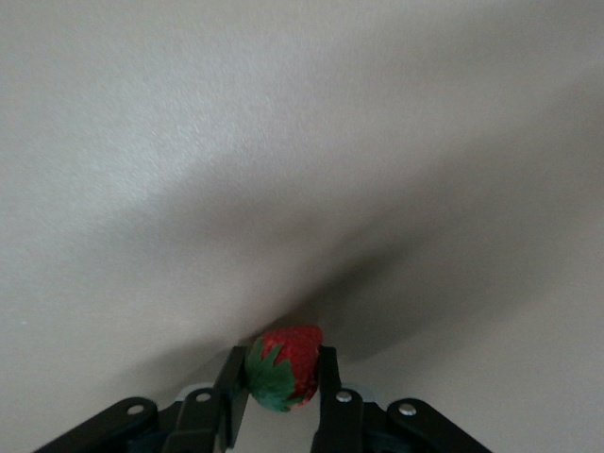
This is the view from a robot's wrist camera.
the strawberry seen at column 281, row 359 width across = 0.028 meters.
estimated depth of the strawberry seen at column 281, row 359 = 0.138 meters.
